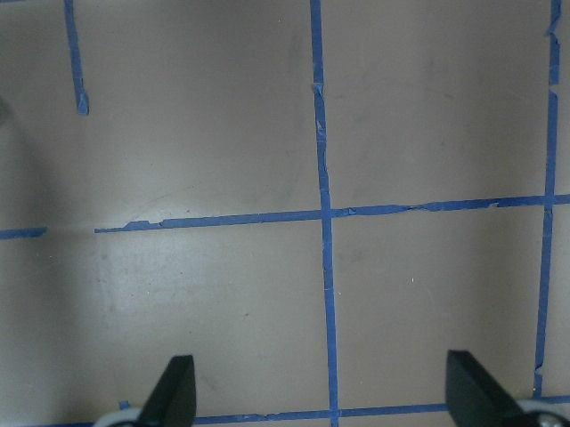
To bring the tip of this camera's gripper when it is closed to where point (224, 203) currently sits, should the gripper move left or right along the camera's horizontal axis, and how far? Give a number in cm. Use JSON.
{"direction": "left", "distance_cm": 8.0}

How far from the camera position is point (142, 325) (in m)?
0.461

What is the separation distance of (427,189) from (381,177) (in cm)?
5.0

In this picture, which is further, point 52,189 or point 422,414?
point 422,414

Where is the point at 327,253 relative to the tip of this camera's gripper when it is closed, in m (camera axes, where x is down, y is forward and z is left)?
(-0.014, 0.286, -0.029)

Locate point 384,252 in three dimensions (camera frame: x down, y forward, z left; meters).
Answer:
(0.045, 0.445, -0.102)

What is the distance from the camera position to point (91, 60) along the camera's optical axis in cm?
41.1

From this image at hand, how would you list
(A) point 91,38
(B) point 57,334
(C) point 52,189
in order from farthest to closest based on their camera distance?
(B) point 57,334 > (C) point 52,189 > (A) point 91,38

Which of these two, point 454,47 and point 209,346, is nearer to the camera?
point 454,47

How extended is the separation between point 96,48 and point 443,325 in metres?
0.468

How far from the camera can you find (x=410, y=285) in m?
0.452

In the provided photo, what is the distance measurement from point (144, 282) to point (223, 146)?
0.174 metres

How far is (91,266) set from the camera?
1.474 ft

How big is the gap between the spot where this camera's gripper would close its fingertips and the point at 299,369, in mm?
334

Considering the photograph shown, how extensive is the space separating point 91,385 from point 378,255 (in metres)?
0.361

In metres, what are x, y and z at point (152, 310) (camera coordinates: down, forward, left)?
(0.112, 0.458, 0.153)

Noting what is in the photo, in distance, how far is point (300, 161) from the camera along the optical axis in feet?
1.404

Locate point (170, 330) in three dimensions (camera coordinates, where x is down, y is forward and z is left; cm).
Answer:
(13.5, 46.2, 13.4)

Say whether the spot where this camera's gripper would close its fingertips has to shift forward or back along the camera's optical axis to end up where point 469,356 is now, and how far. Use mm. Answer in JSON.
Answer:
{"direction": "back", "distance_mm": 21}

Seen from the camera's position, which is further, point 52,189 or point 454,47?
point 52,189

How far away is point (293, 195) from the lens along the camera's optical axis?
43.4 cm

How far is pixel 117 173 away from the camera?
431mm

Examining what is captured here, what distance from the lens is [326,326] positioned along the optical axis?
1.512 ft

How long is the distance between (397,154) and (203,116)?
20.3 centimetres

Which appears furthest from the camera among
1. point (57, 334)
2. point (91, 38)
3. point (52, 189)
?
point (57, 334)

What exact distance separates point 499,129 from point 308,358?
1.054ft

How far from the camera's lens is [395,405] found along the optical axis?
1.570 feet
